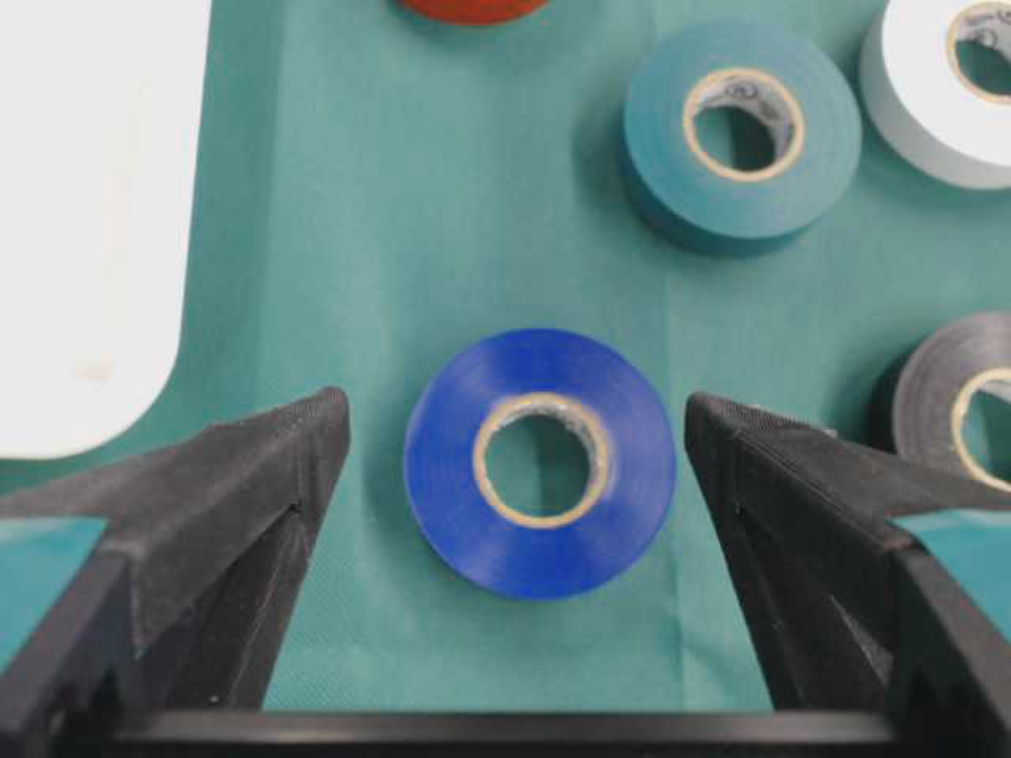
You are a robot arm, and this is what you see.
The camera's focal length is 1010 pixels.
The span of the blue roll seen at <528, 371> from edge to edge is 7 cm.
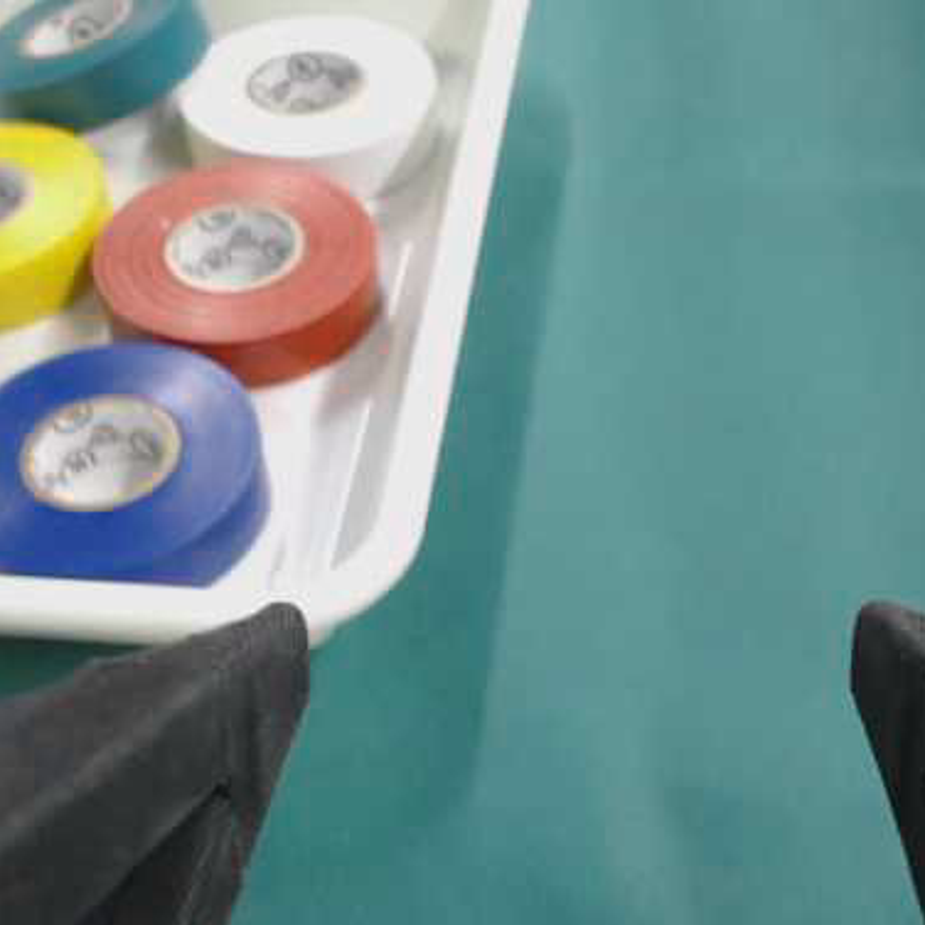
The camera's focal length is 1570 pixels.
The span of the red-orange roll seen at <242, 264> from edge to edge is 8 cm.
